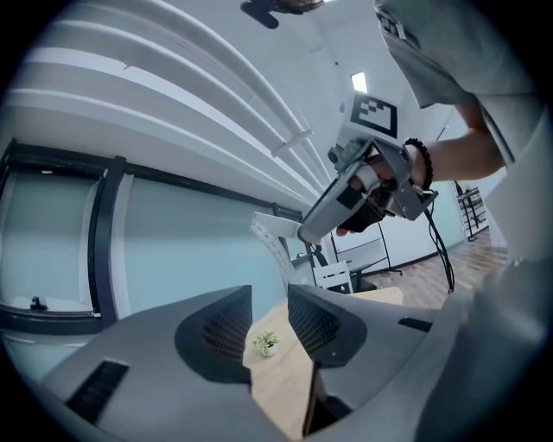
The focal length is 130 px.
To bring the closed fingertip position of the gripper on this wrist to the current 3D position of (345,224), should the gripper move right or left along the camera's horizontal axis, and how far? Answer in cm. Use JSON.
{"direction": "right", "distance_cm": 9.2}

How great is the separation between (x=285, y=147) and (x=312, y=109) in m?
1.436

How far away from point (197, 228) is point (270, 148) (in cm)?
88.9

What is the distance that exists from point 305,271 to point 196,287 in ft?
5.680

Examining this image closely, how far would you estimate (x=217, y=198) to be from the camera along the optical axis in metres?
1.121

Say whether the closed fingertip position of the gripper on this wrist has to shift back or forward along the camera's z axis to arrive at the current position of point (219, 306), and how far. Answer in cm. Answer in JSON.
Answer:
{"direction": "back", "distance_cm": 4.0}

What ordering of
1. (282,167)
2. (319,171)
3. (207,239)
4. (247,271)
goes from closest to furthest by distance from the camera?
(207,239), (247,271), (282,167), (319,171)

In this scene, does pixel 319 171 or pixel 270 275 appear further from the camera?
pixel 319 171

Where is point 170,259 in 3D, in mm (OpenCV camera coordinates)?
(-644, 237, 672)

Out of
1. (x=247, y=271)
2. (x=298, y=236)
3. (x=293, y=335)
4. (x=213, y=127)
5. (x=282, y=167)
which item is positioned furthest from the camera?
(x=282, y=167)

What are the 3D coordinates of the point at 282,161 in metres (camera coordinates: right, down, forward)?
(0.085, -0.619, 1.250)

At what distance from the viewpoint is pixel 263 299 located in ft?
3.797

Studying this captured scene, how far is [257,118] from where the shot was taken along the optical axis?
29.24 inches

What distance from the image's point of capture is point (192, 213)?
88.6cm

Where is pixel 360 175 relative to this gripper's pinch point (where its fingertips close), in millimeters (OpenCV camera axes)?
(79, -99, 1)

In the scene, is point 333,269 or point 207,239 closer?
point 207,239

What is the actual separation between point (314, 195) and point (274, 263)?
1.582 metres

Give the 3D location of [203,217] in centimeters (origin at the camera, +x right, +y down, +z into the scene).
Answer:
(-55.6, -3.6, 95.8)

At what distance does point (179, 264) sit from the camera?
0.706m

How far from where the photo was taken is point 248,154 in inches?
42.26

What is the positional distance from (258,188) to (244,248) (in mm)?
608

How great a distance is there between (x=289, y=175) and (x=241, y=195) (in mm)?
653

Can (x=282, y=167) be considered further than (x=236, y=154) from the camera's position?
Yes

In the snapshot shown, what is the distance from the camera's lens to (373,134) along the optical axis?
89 millimetres

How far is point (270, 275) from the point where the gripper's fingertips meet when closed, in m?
1.364

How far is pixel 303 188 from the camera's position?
79.56 inches

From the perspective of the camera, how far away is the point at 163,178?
70.8 cm
